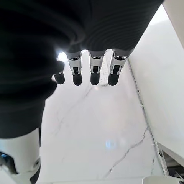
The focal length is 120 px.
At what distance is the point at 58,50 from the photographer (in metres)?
0.07

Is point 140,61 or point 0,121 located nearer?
point 0,121

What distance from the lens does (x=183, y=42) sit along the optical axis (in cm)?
21.4

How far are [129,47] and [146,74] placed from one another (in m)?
0.38

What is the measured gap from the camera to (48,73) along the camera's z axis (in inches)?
2.39

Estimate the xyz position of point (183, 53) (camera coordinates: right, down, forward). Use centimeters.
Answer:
(15.1, -6.3, 21.6)

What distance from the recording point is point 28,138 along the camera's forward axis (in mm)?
66

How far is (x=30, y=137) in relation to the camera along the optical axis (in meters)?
0.07

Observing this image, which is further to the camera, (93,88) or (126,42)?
(93,88)

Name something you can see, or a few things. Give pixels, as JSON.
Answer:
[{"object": "marbled wall", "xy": [93, 134]}]

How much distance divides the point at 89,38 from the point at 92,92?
2.303 feet

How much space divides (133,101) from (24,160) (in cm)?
68.4

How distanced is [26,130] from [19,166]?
2.5 cm

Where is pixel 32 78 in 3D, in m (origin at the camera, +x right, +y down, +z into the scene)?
(-0.027, -0.006, 0.053)

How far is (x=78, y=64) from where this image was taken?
0.16 metres

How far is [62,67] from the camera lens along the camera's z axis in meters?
0.07

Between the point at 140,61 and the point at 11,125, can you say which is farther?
the point at 140,61

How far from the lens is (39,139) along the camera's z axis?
7.8cm
